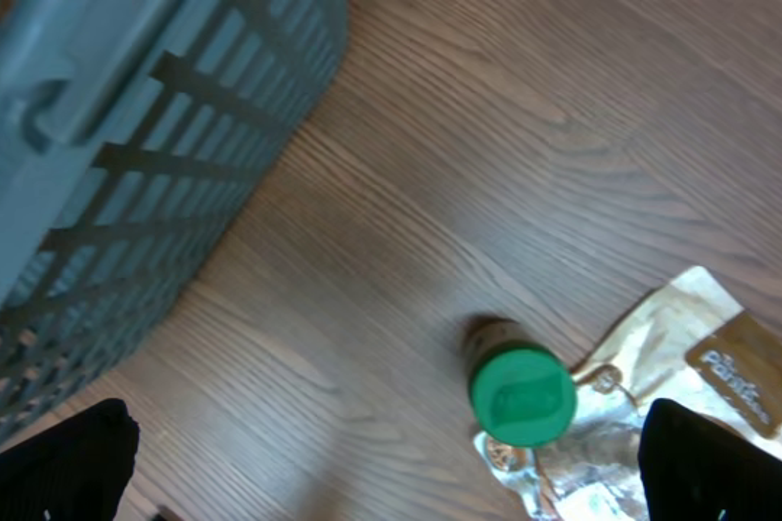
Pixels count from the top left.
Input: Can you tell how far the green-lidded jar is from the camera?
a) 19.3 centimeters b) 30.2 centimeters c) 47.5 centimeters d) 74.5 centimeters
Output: b
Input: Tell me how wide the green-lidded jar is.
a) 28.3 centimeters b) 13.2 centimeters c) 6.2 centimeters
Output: c
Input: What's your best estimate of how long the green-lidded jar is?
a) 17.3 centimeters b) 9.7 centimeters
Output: b
